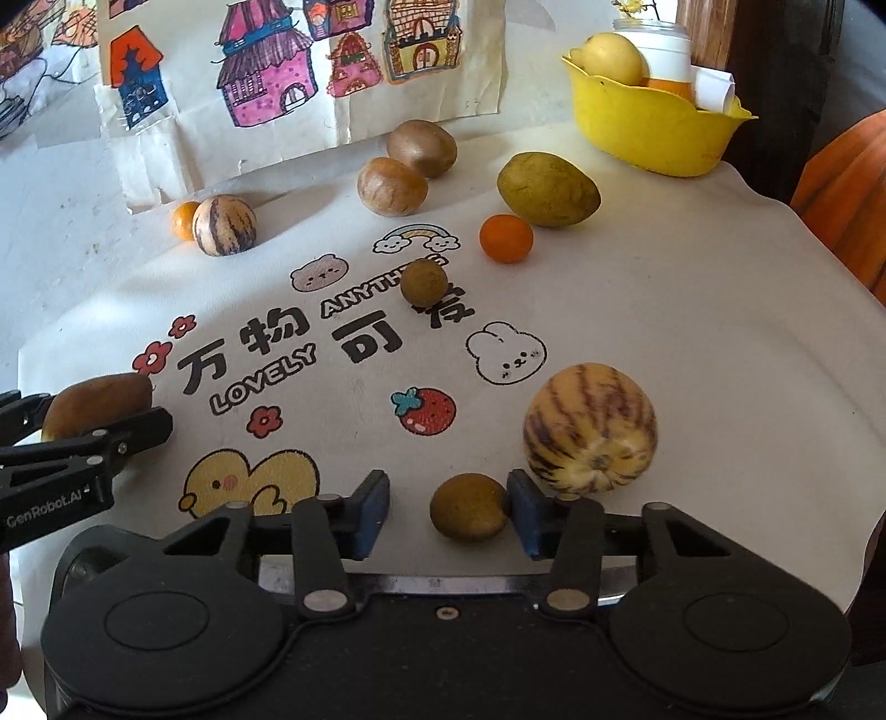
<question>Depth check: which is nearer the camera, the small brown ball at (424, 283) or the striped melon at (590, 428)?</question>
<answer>striped melon</answer>
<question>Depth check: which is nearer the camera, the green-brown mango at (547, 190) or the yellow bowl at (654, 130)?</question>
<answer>green-brown mango</answer>
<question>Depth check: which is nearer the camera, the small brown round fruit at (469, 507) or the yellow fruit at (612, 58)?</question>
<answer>small brown round fruit</answer>
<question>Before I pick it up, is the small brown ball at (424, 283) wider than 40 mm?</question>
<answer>nope</answer>
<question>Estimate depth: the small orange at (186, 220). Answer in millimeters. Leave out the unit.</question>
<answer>266</answer>
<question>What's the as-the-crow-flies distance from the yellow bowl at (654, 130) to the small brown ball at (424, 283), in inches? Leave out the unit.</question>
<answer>10.9</answer>
